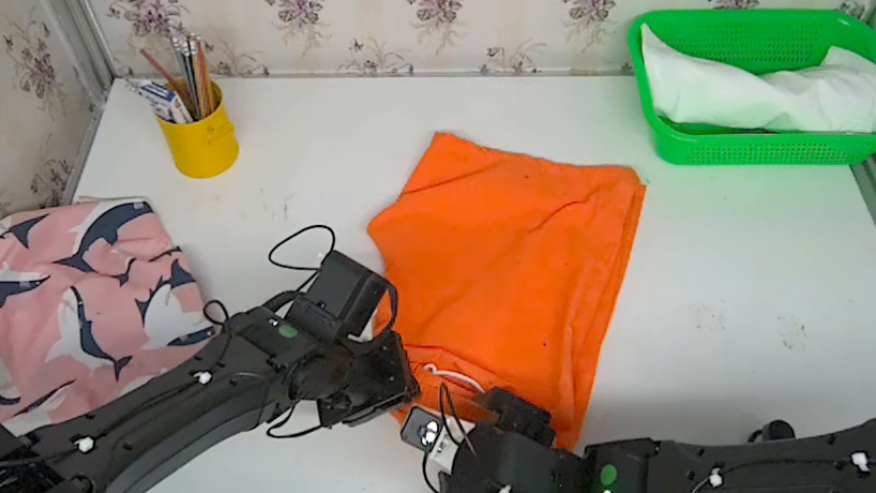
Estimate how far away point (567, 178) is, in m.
1.10
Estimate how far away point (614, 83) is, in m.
1.25
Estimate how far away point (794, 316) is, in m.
0.97
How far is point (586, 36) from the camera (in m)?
1.23
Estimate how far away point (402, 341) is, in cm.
78.3
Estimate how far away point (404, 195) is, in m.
1.08
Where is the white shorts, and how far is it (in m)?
(840, 89), 1.097 m
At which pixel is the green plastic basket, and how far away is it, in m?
(763, 45), 1.228 m
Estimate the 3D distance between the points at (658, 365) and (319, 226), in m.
0.45
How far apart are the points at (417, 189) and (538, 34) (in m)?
0.33
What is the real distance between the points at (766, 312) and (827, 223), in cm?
18.4
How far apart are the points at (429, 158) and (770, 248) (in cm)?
47.2
